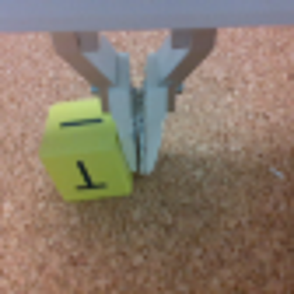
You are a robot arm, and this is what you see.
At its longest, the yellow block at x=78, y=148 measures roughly 5 centimeters.
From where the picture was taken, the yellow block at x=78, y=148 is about 15 centimeters away.
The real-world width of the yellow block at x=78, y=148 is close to 3 centimeters.
